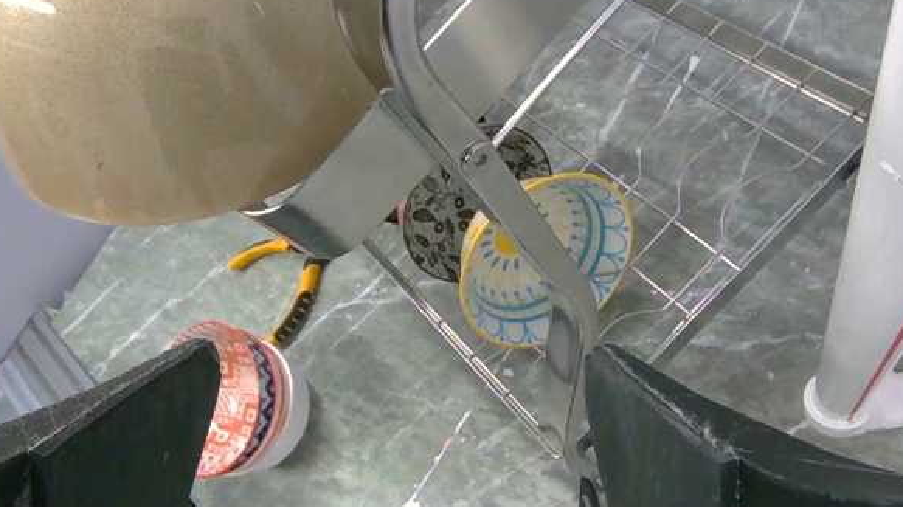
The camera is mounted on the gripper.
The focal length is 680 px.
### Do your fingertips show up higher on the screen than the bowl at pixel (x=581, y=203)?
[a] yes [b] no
[b]

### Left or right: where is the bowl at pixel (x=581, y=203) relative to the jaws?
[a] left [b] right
[b]

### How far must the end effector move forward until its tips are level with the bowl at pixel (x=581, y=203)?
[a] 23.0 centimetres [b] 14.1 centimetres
[a]

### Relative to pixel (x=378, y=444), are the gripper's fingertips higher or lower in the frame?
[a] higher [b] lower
[a]

